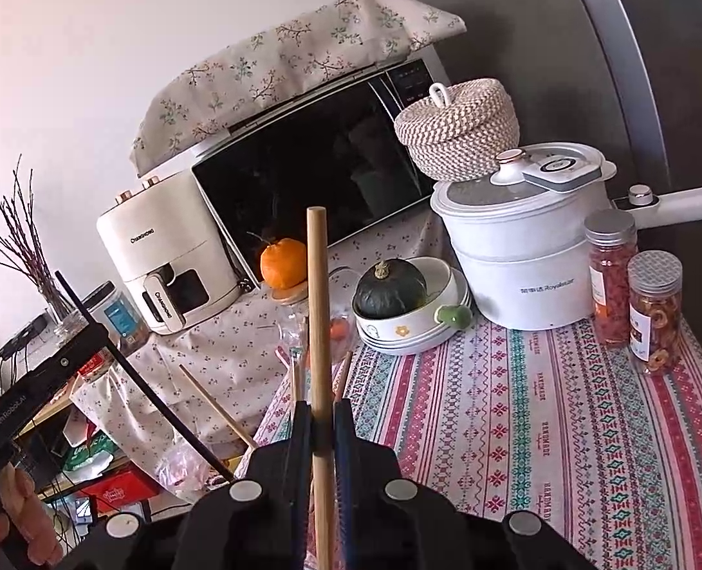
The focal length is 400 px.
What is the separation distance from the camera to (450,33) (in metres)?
0.550

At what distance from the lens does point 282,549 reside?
0.204 ft

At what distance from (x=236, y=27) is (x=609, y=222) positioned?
904mm

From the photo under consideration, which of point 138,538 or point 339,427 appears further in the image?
point 339,427

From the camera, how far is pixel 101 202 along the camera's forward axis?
0.859m

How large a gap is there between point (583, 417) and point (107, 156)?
42.56 inches

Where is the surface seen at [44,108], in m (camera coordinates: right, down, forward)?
(-0.790, -0.493, 0.737)

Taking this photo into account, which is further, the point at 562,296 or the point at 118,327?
the point at 118,327

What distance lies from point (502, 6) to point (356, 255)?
563 millimetres

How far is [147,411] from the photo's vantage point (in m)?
0.757

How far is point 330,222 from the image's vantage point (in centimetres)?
69.2

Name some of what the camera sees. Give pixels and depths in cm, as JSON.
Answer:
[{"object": "green squash", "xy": [396, 295], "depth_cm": 52.0}, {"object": "tablecloth", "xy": [555, 437], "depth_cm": 33.1}, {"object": "light wooden chopstick", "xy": [317, 309], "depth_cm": 12.2}, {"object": "white electric pot", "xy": [522, 245], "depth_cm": 39.6}]

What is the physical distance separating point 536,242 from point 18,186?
1.181m

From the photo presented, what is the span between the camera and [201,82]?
0.542m

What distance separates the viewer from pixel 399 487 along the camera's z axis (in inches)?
3.04

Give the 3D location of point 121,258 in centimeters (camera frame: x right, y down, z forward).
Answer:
(-45.3, -6.0, 69.5)

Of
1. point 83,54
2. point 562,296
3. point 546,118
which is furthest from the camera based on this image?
point 83,54

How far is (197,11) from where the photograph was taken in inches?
29.84
